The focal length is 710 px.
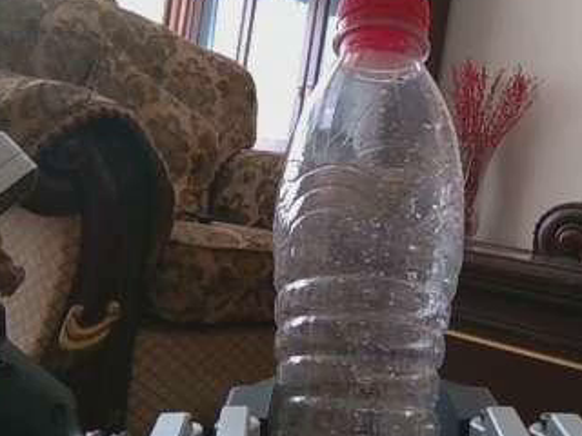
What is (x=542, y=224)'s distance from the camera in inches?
79.97

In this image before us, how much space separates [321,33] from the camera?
10.459 ft

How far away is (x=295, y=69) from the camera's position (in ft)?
11.820

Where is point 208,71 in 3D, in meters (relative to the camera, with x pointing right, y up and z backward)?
(-0.243, 0.431, -2.132)

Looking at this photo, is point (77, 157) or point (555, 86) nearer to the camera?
point (77, 157)

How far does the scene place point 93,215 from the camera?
1.219m

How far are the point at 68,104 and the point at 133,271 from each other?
1.059 ft

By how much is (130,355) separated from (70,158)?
39.1 centimetres

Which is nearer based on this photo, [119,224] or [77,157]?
[77,157]

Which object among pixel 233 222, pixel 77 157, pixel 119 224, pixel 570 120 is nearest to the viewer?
pixel 77 157

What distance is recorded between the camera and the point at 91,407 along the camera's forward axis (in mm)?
1258

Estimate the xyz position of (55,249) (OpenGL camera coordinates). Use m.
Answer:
(-0.398, -0.055, -1.222)

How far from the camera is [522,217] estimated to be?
3.025m

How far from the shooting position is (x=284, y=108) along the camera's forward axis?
358.7 cm

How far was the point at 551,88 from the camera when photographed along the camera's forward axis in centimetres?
301.7

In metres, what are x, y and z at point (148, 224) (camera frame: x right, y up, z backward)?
(-0.252, -0.012, -1.277)

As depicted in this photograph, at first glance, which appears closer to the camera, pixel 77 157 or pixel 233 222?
pixel 77 157

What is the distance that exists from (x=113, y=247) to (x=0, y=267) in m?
0.217

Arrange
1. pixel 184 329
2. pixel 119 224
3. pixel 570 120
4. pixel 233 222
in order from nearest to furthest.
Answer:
1. pixel 119 224
2. pixel 184 329
3. pixel 233 222
4. pixel 570 120

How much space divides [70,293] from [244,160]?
100.1cm

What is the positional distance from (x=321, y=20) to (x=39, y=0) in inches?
68.86

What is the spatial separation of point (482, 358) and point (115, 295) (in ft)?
2.209

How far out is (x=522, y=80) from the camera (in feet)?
10.049
